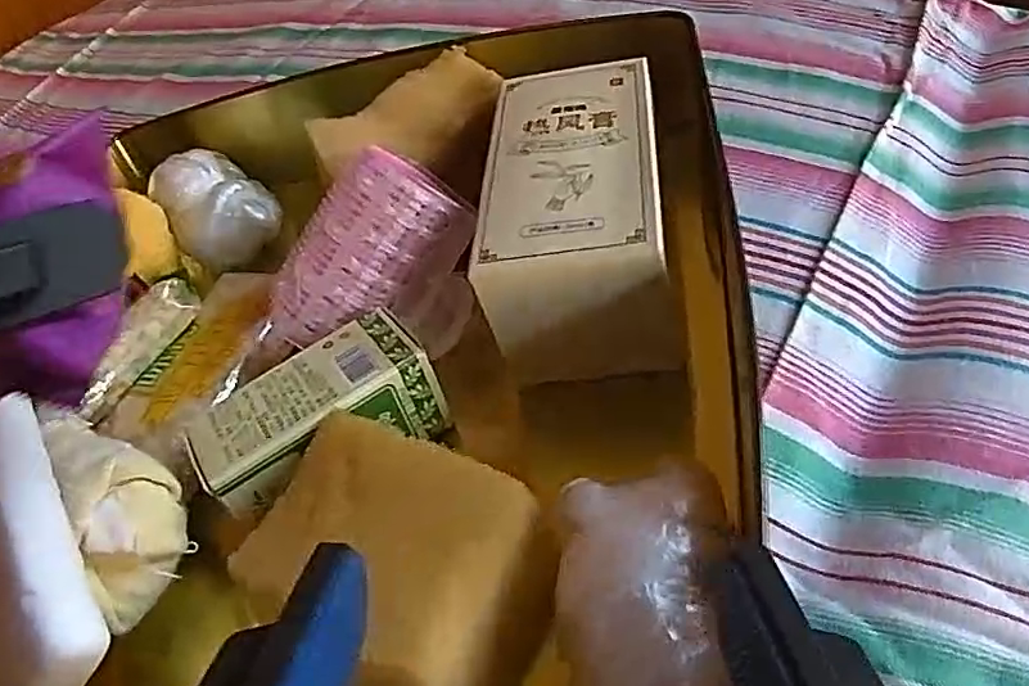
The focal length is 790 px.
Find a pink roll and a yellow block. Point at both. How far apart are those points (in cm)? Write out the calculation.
Pink roll: pixel (374, 237), depth ≈ 23.2 cm
Yellow block: pixel (416, 581), depth ≈ 16.1 cm
Difference in the image plane ≈ 8.6 cm
Depth difference = 23.2 − 16.1 = 7.1 cm
Total distance = √(difference in the image plane² + depth difference²) = √(8.6² + 7.1²) = 11.2 cm
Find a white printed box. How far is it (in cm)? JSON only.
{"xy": [573, 211], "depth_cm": 21.2}
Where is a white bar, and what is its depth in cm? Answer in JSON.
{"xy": [13, 555], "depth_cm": 15.2}
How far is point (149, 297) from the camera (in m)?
0.26
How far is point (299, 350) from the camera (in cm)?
24.3
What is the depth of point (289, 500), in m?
0.18
